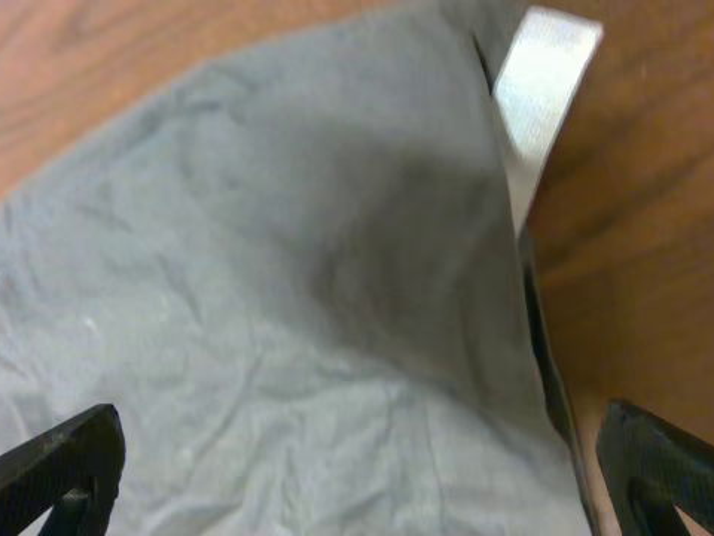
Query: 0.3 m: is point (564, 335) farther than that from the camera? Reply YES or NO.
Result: NO
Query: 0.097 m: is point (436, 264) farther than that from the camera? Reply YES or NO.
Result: YES
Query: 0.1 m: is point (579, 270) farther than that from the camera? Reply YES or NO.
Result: YES
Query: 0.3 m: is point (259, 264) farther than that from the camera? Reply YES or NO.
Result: NO
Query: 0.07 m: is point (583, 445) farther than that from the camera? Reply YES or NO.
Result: YES
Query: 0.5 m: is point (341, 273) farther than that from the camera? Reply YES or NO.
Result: NO
